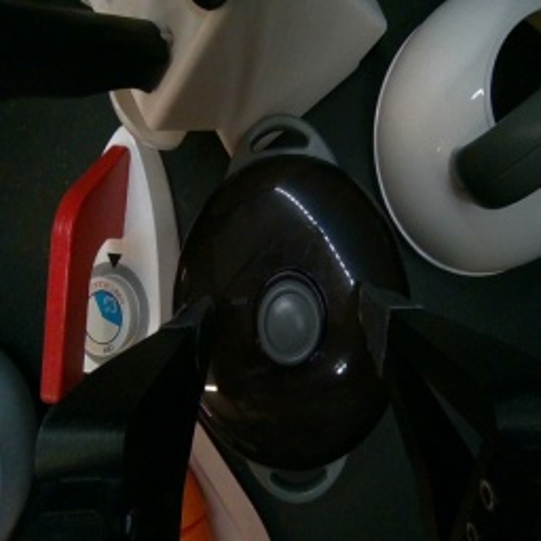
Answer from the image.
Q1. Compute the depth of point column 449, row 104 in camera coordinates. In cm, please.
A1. 15.4 cm

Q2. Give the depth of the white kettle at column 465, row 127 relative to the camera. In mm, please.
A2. 149 mm

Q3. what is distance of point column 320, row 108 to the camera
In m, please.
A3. 0.203 m

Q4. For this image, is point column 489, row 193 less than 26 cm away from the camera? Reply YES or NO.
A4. YES

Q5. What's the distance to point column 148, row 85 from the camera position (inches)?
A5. 3.9 in

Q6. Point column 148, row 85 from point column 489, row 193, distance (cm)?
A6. 12.2 cm

